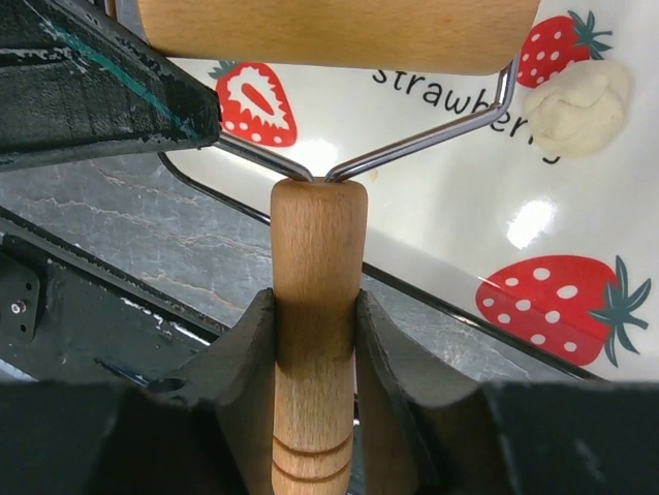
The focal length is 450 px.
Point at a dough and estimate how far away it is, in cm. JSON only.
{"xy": [578, 106], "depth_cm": 19.4}
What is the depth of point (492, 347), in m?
0.262
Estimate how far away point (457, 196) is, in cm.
24.7
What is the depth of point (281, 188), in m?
0.124
